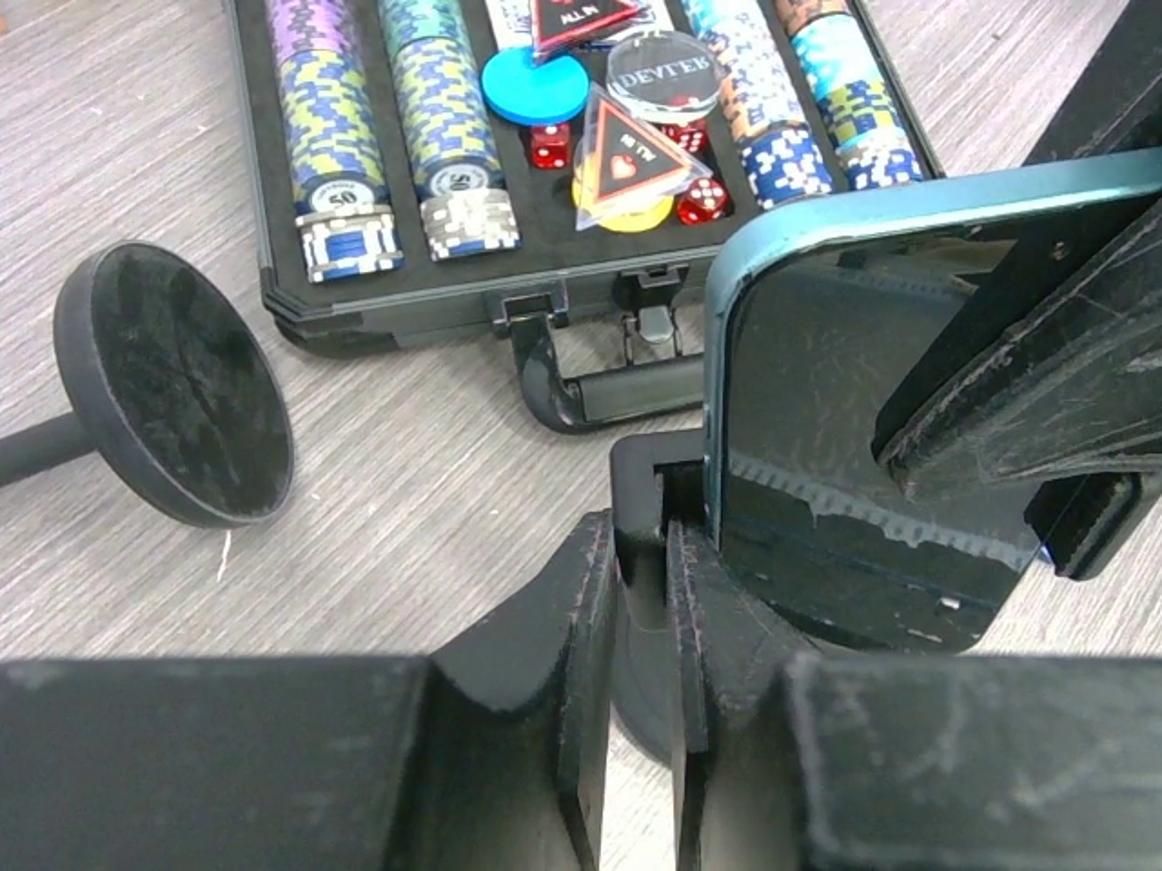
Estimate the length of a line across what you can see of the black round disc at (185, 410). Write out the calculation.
Actual size ≈ 10.6 cm
Opposite edges: (93, 255), (252, 522)
Apparent size = √((252 − 93)² + (522 − 255)²) = 311 px
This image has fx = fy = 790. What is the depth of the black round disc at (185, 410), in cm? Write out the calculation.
Distance = focal length × actual size ÷ apparent size = 790 × 10.6 ÷ 311 = 26.9 cm
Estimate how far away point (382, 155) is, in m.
0.353
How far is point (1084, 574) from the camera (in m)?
0.147
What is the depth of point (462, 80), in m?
0.356
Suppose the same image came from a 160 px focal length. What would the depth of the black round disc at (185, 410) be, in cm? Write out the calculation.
Distance = focal length × actual size ÷ apparent size = 160 × 10.6 ÷ 311 = 5.5 cm
